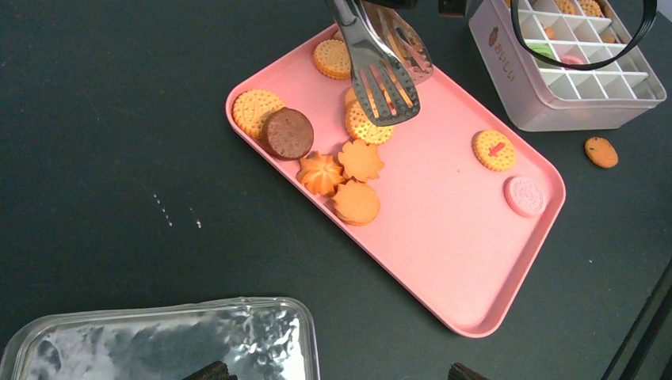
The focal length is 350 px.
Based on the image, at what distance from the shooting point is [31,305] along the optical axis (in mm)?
222

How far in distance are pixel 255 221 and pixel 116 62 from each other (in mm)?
194

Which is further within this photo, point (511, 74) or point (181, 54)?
point (511, 74)

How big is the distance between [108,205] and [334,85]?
22.5 cm

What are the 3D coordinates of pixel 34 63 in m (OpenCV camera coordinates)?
(-0.255, -0.108, 0.286)

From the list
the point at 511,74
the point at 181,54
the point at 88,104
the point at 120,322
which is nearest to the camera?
the point at 120,322

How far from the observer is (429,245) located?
305mm

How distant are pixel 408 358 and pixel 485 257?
0.12m

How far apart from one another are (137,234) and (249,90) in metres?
0.15

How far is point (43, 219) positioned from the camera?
0.24 m

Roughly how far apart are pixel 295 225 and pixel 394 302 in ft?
0.34

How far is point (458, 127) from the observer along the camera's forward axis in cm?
36.8

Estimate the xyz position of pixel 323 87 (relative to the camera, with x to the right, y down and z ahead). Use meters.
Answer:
(-0.015, -0.105, 0.345)

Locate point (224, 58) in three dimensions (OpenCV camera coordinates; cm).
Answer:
(-11.1, -13.0, 33.5)

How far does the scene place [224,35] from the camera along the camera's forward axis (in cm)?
34.6

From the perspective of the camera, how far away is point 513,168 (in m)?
0.36

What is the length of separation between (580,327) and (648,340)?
75 mm

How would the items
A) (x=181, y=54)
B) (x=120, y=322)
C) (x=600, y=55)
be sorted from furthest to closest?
(x=600, y=55)
(x=181, y=54)
(x=120, y=322)

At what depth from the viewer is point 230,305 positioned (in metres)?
0.25

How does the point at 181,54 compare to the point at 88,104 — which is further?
the point at 181,54

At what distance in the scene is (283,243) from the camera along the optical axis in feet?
0.91

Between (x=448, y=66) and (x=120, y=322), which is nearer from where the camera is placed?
(x=120, y=322)

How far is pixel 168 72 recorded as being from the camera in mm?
314
